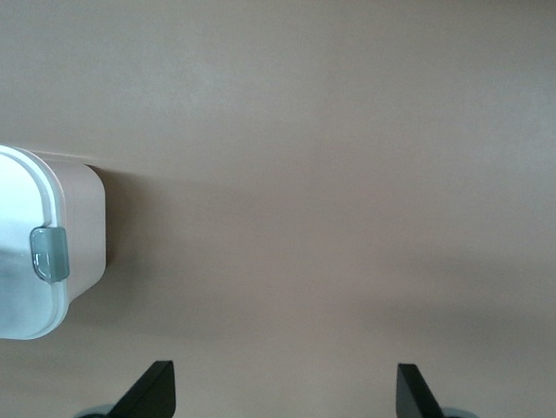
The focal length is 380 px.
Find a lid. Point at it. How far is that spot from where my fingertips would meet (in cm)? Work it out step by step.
Where the fingertips would meet: at (289, 373), depth ≈ 16.4 cm
Lid: at (33, 238), depth ≈ 42.7 cm
Ahead = object depth - fingertip depth = 42.7 - 16.4 = 26.3 cm
Right of the fingertips ≈ -31.1 cm
Down from the fingertips ≈ -5.6 cm
Distance = sqrt(ahead^2 + right^2 + down^2) = sqrt(26.3^2 + (-31.1)^2 + (-5.6)^2) = 41.1 cm
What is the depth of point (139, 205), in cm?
57.7
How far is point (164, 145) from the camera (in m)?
0.555
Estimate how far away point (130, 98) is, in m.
0.542
